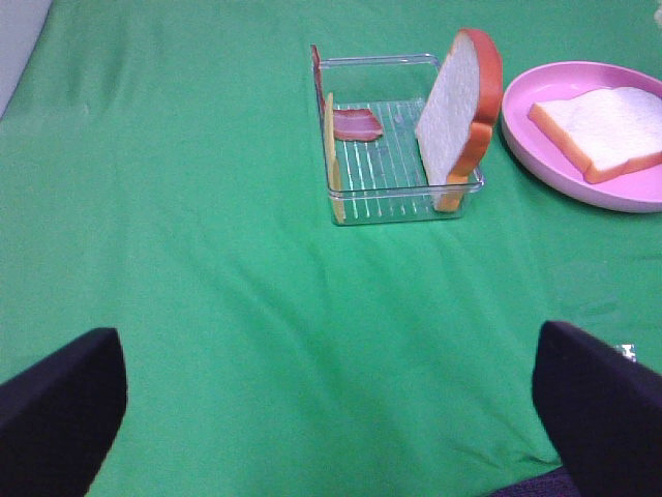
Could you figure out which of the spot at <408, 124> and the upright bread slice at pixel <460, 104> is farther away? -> The spot at <408, 124> is the more distant one.
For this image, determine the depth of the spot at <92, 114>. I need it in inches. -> It's 21.6 inches away.
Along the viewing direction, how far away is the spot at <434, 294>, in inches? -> Close to 16.4 inches.
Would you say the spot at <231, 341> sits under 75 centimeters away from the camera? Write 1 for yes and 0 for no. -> 1
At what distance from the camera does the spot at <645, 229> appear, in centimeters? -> It's roughly 46.3 centimeters from the lens.
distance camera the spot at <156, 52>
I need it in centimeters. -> Somewhere near 62.2 centimeters.
